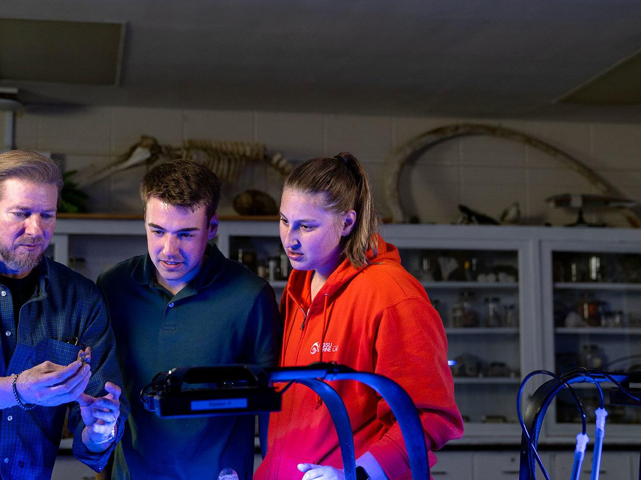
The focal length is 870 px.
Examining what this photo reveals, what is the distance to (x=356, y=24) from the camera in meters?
3.83

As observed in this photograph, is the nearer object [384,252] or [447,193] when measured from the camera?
[384,252]

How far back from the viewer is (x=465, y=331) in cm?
519

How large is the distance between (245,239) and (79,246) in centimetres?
95

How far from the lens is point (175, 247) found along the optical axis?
2047 mm

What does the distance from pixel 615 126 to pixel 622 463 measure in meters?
2.17

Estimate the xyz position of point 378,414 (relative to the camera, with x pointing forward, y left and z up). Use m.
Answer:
(1.81, -0.12, -0.36)

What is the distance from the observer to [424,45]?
13.5 ft

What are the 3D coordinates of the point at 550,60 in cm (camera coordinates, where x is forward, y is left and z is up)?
(434, -115, 90)

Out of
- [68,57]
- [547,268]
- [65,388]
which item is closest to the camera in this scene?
[65,388]

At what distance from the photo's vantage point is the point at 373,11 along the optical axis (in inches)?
145

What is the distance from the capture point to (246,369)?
4.10 feet

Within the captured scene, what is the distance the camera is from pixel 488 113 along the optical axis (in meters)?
5.43

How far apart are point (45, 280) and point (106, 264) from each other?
10.1 ft

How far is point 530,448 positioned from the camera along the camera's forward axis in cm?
154

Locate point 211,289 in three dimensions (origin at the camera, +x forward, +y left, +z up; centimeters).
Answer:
(218, 27, -12)

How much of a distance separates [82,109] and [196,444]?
3.58m

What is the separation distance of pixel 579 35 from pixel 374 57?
98 cm

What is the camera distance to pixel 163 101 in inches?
202

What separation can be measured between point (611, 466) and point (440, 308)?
51.5 inches

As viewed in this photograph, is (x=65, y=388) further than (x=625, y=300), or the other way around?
(x=625, y=300)

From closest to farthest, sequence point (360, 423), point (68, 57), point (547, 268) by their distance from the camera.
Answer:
1. point (360, 423)
2. point (68, 57)
3. point (547, 268)
